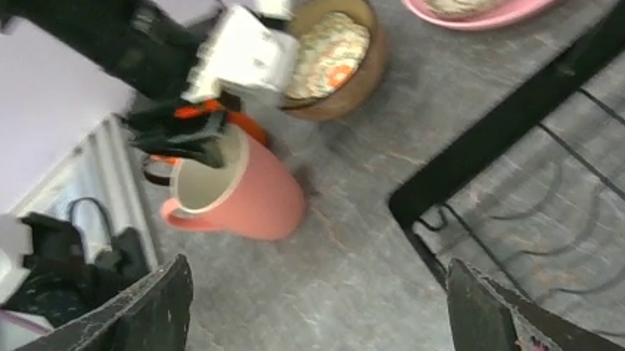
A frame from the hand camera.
Relative to the camera, the pink mug sits at a depth of 48 cm.
Moving straight along its axis, the tool tip reaches the level of the brown bowl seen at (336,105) after 31 cm.
The lateral offset of the pink mug from the gripper fingertips is 6 cm left.
